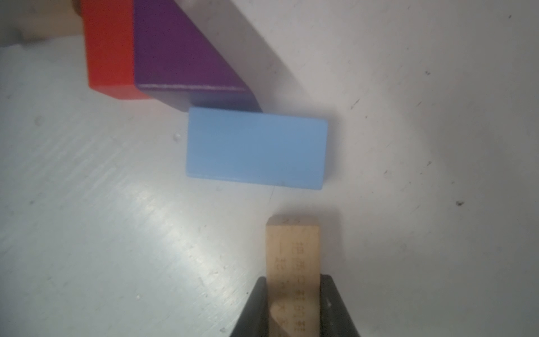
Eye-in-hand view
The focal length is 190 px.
How long is it, the light blue block? Tell me briefly. About 57 mm, I think.
Along the viewing direction, how far away is the light blue block? Tell me briefly. Approximately 78 mm.
